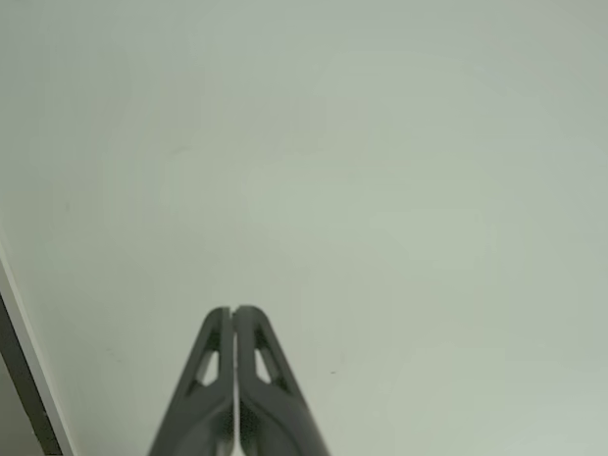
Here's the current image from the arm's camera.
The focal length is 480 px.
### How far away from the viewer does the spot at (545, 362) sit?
85.2 cm.

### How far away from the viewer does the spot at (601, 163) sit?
71.1 cm.

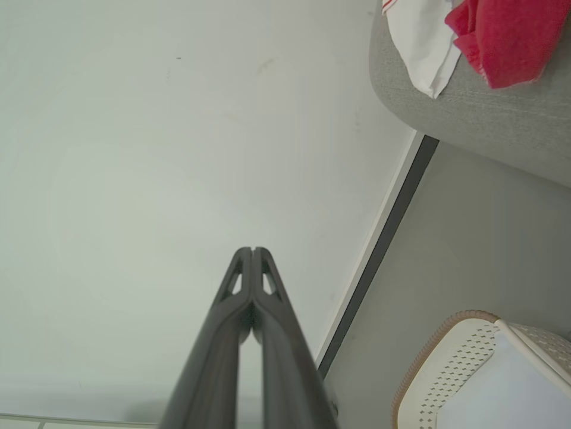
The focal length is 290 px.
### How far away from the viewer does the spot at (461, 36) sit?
19.4 cm.

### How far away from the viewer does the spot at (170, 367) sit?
89.8 cm.

